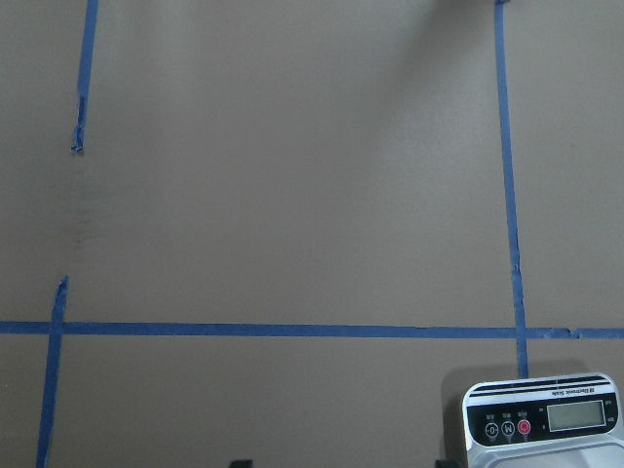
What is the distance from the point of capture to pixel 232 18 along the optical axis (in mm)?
433

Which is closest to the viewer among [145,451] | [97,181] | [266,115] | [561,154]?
[145,451]

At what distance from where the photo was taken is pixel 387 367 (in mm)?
397

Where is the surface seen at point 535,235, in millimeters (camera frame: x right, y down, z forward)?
(216, -1, 438)

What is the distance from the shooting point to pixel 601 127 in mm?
470

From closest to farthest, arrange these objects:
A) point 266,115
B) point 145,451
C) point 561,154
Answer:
point 145,451 → point 266,115 → point 561,154

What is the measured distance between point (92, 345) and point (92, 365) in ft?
0.050

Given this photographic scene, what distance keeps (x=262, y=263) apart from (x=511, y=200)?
0.248 metres

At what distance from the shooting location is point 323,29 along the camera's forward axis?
1.460 feet

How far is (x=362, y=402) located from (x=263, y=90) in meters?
0.295

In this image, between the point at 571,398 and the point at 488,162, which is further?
the point at 488,162

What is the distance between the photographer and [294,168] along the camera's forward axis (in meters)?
0.416

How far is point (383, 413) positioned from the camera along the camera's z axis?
39.0 centimetres

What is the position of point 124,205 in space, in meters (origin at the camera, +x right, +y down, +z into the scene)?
(-0.161, -0.027, 0.389)

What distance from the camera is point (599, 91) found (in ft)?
1.565

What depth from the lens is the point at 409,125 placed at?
0.440 m

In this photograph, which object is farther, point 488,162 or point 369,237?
point 488,162

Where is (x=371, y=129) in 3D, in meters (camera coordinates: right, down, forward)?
(0.057, -0.103, 0.434)

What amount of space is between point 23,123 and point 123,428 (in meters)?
0.270

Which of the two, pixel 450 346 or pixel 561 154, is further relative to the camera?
pixel 561 154

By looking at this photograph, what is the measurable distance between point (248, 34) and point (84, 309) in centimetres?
28.9

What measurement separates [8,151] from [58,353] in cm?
17.6

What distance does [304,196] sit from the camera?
0.413m
